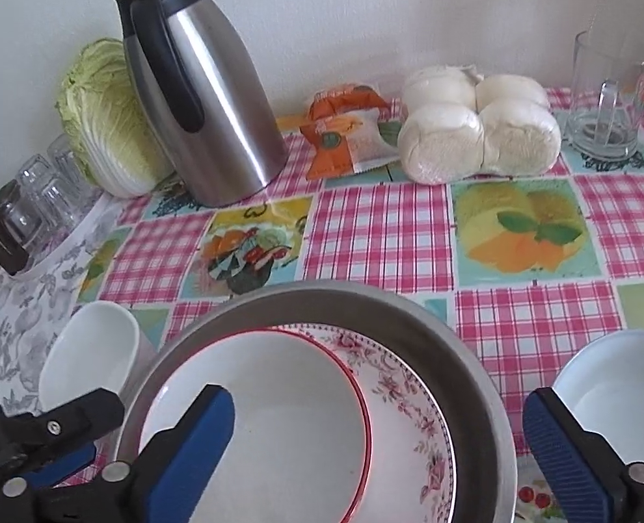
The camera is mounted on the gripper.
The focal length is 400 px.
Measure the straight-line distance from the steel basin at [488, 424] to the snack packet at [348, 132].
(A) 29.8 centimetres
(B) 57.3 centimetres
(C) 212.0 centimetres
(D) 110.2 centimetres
A
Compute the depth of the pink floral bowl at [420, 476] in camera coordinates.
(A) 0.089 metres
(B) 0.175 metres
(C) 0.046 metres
B
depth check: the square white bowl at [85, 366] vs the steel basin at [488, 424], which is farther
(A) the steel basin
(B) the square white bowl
B
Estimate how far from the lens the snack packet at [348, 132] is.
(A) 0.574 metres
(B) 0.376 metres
B
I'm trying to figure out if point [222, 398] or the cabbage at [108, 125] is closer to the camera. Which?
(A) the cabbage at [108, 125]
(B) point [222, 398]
B
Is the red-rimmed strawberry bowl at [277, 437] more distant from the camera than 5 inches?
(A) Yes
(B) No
A
